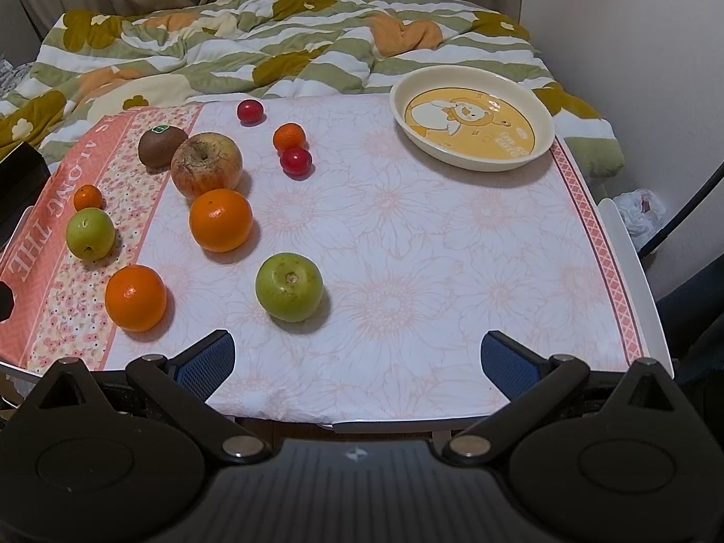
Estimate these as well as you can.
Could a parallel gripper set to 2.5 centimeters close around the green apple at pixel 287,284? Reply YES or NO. NO
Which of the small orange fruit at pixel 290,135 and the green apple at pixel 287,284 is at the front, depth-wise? The green apple
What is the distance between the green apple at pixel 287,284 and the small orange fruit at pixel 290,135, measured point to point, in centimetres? Approx. 19.2 centimeters
